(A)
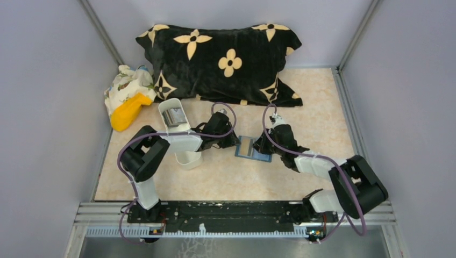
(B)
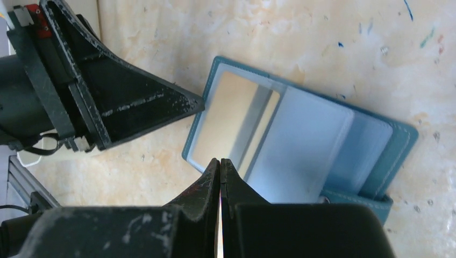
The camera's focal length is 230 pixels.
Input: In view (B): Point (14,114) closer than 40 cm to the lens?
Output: yes
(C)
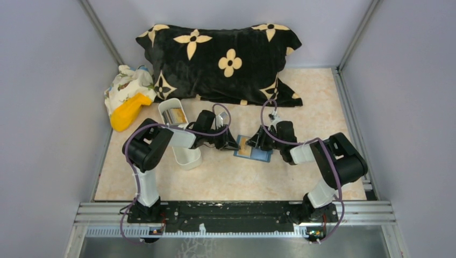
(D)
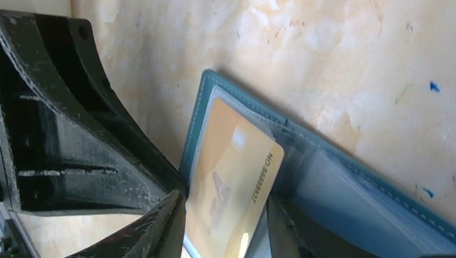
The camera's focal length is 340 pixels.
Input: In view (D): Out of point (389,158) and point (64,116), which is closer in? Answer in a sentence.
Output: When point (389,158) and point (64,116) are compared by distance to the camera, the closer is point (389,158).
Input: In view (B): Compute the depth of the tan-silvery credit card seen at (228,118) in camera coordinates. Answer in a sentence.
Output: The tan-silvery credit card seen at (228,118) appears at a camera distance of 19.4 cm.
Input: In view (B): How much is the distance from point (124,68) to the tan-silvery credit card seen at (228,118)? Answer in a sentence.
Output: Taking depth into account, point (124,68) and the tan-silvery credit card seen at (228,118) are 8.8 cm apart.
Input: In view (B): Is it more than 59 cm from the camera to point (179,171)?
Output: no
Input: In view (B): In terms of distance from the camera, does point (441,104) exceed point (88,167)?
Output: no
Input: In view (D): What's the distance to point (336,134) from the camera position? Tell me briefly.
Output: Point (336,134) sits 13.2 cm from the camera.
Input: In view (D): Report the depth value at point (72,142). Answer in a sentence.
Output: From the look of it, point (72,142) is 17.3 cm from the camera.
